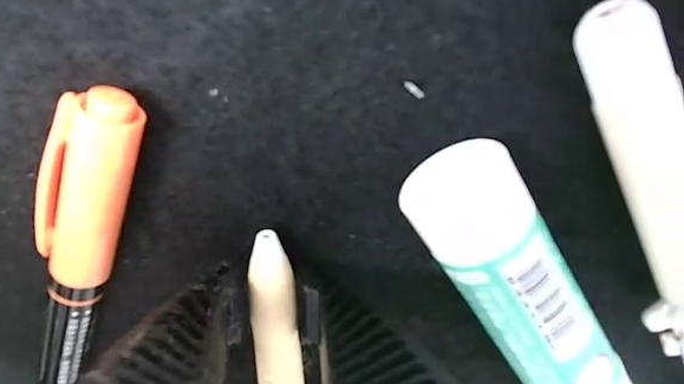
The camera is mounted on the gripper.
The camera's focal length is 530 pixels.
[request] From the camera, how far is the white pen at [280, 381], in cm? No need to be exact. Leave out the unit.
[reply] 13
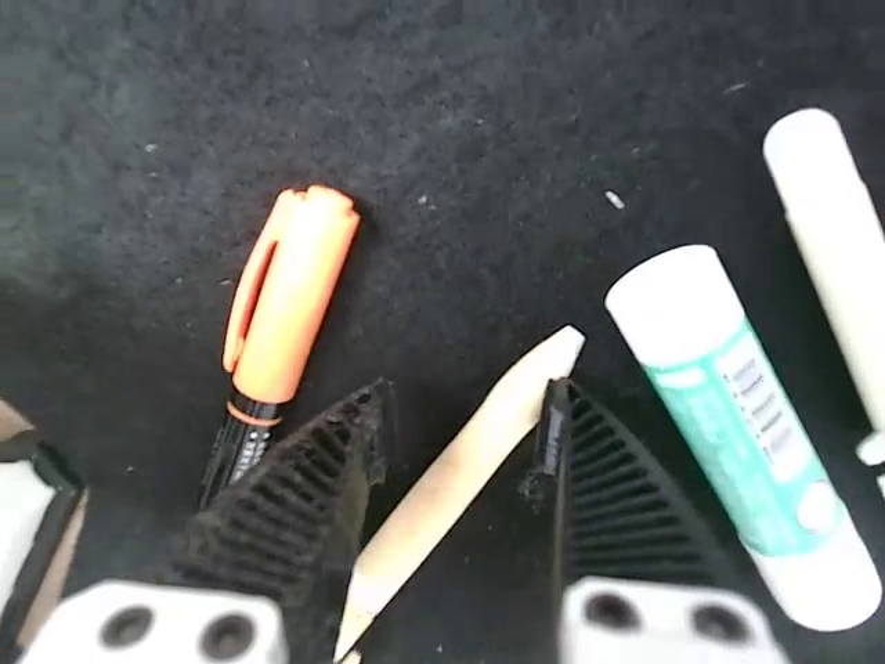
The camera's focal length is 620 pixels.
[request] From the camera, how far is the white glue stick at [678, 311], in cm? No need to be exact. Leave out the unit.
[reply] 10
